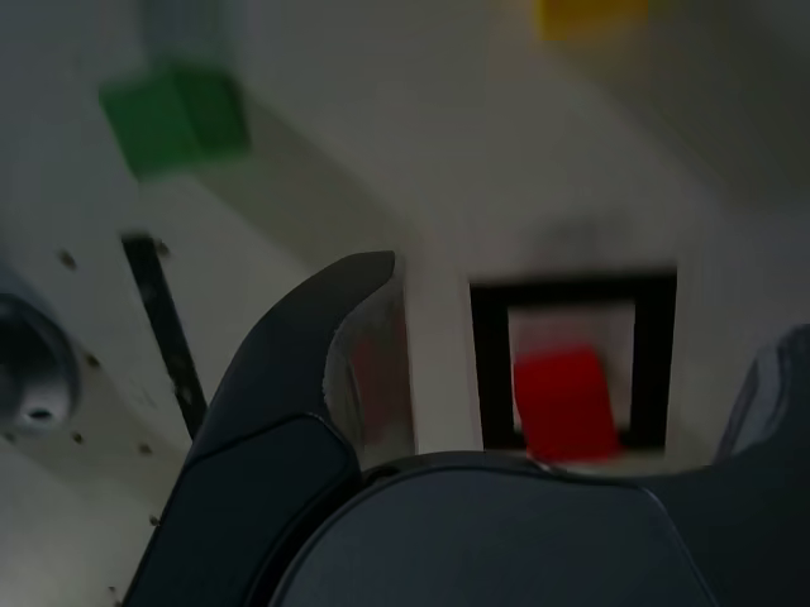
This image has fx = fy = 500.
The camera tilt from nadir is 24°.
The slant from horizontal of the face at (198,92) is 86°.
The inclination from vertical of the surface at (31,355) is 61°.
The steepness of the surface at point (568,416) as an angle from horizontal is 14°.
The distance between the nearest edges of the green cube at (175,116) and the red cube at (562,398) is 171 millimetres.
